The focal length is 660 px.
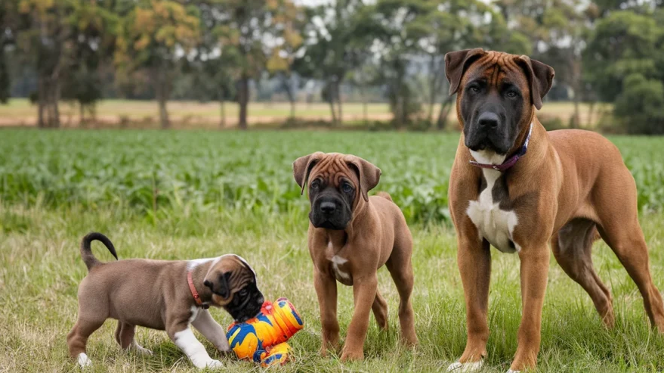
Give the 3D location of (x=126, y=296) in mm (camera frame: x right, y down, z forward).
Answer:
(-1397, 746, 4540)

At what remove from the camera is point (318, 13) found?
69.6 metres

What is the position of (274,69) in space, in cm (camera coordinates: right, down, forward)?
(-540, -1102, 6265)

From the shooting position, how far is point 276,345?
4.39 metres

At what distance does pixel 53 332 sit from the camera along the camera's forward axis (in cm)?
503

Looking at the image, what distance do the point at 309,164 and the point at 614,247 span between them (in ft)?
7.54

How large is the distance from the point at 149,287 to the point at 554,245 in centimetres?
309

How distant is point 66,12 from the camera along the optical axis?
59685mm

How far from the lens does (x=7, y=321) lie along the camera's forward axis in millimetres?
5268

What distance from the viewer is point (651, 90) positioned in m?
54.5

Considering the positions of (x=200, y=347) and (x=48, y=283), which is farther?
(x=48, y=283)

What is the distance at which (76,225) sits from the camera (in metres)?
8.83

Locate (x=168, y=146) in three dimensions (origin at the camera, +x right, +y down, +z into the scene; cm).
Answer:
(-723, -177, 2947)

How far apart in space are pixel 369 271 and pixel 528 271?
100 centimetres

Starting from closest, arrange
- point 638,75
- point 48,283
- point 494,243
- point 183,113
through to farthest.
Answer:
point 494,243
point 48,283
point 638,75
point 183,113

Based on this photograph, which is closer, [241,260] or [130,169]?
[241,260]

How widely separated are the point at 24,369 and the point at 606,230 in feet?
13.3

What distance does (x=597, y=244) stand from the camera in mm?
8227

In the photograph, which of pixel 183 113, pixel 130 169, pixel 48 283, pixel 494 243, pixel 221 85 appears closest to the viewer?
pixel 494 243

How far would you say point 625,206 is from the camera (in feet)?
15.4

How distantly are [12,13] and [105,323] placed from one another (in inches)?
2427

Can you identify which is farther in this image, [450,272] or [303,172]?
[450,272]

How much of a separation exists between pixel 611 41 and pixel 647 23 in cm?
328
